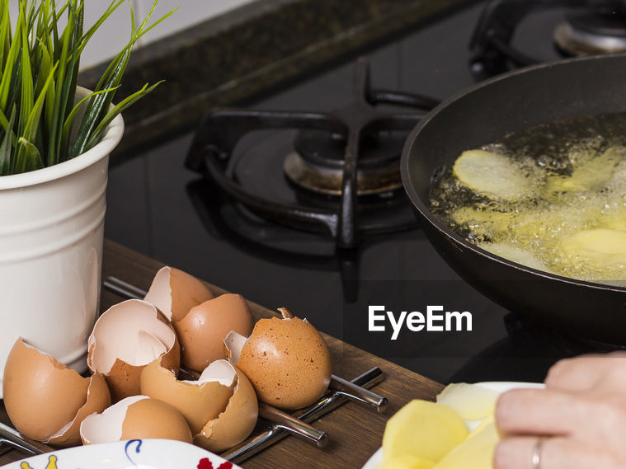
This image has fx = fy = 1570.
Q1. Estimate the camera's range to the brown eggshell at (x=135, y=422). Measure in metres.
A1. ~0.650 m

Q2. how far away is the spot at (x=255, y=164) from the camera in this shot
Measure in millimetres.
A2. ~972 mm

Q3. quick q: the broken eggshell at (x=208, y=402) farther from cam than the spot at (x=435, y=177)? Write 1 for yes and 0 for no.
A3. 0

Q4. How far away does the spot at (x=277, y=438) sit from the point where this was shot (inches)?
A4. ~27.3 in

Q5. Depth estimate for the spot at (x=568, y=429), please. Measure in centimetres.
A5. ~54.7 cm

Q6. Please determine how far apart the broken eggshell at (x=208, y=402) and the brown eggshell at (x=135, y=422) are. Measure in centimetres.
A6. ~3.5 cm

